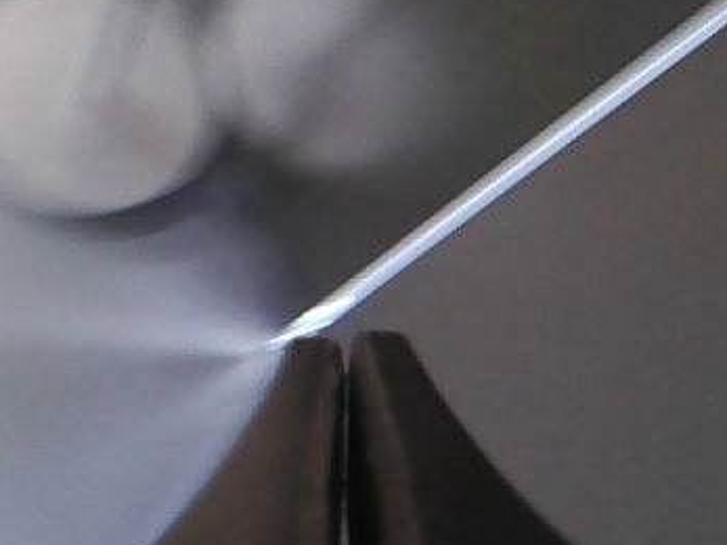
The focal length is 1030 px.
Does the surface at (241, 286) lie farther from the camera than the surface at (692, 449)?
yes

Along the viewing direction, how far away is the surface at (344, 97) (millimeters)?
950mm

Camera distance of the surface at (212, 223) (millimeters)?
1259mm

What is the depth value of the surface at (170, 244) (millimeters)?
1234mm

